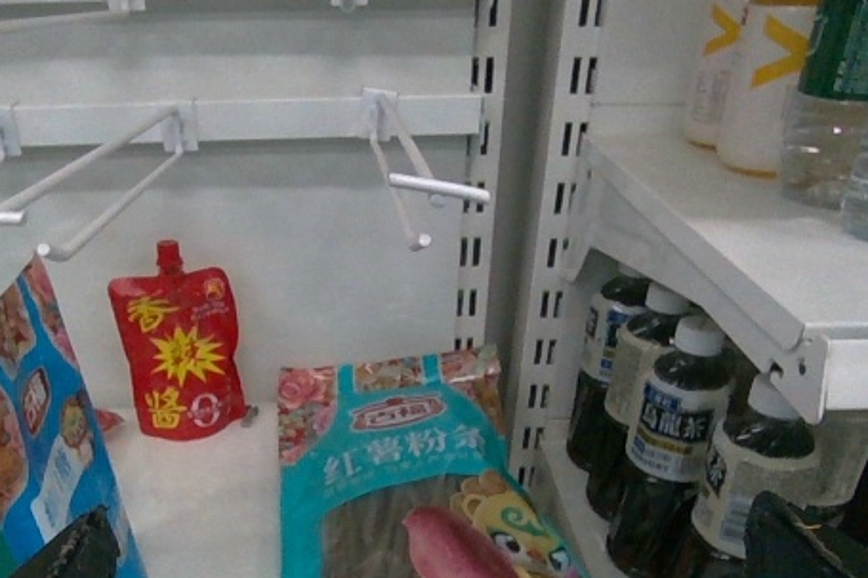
Assess: is the red pouch narrow enough for a finger spread of 5 centimetres?
no
which way must the red pouch travel sideways to end up centred in the photo?
right
